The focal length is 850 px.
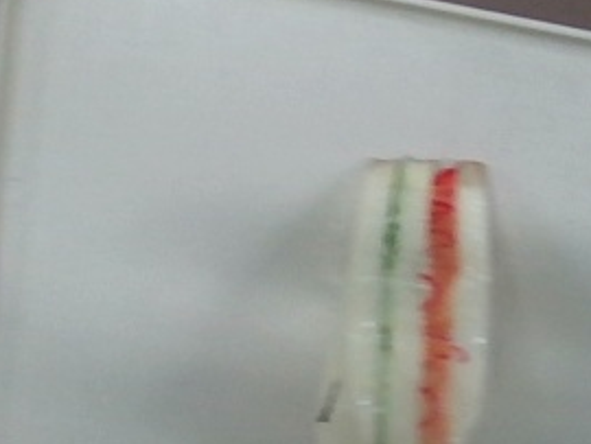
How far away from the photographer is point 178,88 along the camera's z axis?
0.352 metres

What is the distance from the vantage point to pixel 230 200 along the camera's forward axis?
360 mm

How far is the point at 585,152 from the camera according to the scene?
0.343 metres

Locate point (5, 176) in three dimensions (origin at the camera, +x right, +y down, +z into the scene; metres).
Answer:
(-0.124, -0.019, 0.366)

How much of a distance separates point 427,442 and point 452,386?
21 mm

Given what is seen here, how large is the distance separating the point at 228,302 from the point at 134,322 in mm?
43

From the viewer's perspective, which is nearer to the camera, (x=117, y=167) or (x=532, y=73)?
(x=532, y=73)

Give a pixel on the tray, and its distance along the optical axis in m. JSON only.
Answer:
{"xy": [152, 141], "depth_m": 0.358}

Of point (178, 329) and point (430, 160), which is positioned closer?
point (430, 160)

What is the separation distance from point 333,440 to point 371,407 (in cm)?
2.5

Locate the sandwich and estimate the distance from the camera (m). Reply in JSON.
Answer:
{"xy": [412, 357], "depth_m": 0.292}

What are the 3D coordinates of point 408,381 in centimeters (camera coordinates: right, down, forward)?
(3.9, 5.5, 29.1)

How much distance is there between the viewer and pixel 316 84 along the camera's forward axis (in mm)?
347

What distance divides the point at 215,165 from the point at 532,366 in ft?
0.528

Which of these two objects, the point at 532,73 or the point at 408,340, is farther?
the point at 532,73

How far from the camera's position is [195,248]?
0.366 meters

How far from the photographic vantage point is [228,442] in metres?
0.383

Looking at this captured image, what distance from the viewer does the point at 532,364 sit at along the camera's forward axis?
36.2 cm

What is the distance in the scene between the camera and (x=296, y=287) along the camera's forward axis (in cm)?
36.5
